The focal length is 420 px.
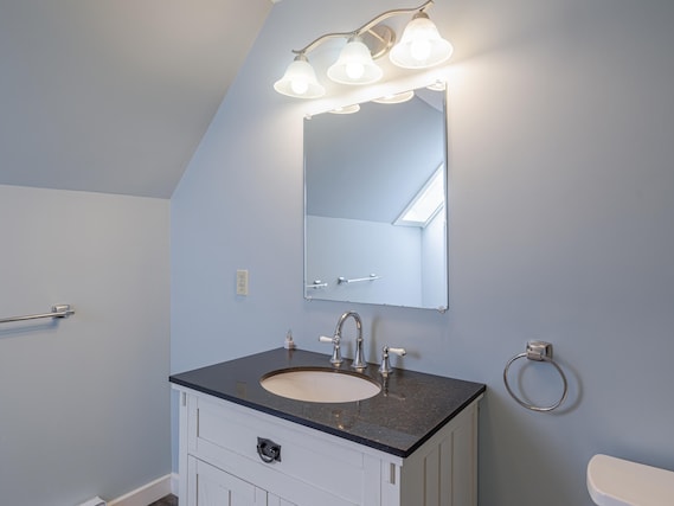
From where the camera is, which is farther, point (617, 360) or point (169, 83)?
point (169, 83)

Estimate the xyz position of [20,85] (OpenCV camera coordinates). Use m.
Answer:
(-1.10, -0.58, 1.49)

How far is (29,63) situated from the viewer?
1458mm

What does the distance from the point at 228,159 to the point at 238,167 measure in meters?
0.09

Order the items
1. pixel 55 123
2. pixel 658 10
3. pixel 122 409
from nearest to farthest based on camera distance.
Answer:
pixel 658 10, pixel 55 123, pixel 122 409

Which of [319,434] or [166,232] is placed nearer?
[319,434]

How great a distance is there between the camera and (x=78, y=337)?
194 centimetres

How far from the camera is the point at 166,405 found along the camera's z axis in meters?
2.28

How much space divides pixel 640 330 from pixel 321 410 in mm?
839

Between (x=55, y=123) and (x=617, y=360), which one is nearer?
(x=617, y=360)

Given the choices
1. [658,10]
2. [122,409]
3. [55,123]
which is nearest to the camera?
[658,10]

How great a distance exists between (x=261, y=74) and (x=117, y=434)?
1840 mm

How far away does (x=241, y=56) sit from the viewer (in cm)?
187

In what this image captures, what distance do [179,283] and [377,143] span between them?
1.32m

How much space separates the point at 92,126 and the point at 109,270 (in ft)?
2.23

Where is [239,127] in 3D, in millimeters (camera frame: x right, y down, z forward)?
(-444, -576, 1933)

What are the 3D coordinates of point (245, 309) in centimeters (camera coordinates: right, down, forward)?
(-41, 26, 191)

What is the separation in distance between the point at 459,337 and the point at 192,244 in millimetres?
1429

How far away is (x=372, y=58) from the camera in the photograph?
146 centimetres

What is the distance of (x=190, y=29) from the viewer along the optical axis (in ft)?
5.46

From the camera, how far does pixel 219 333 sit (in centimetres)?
203

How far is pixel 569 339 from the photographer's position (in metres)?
1.13

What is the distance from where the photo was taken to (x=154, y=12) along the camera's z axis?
1556 millimetres
